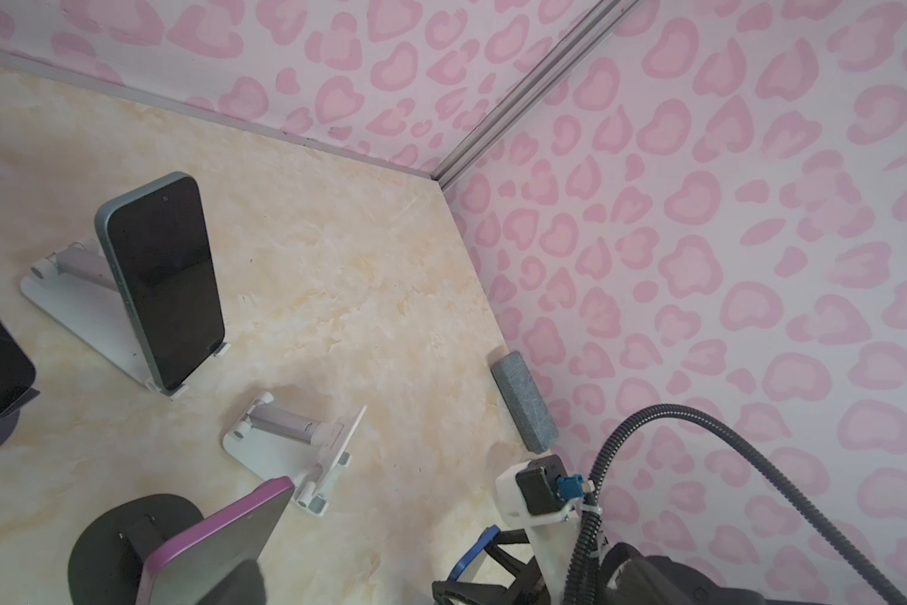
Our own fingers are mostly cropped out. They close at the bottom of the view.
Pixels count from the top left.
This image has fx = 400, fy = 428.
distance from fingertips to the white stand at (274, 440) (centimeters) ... 32
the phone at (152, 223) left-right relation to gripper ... left
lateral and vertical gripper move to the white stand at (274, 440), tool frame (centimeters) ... left 16, down 15
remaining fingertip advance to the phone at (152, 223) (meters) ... 0.19
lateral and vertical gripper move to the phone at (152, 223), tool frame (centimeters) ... left 18, up 4
